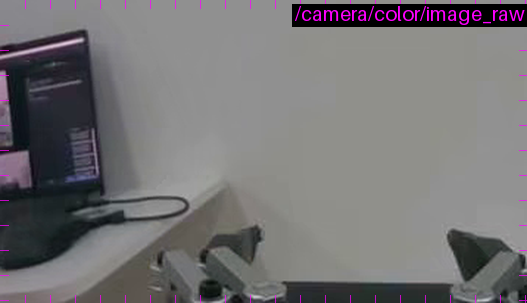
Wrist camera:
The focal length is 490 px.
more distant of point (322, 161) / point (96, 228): point (322, 161)
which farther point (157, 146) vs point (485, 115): point (157, 146)
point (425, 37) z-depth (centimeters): 64.0
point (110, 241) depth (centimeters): 54.9
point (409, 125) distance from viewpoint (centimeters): 66.5
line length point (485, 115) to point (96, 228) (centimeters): 51.5
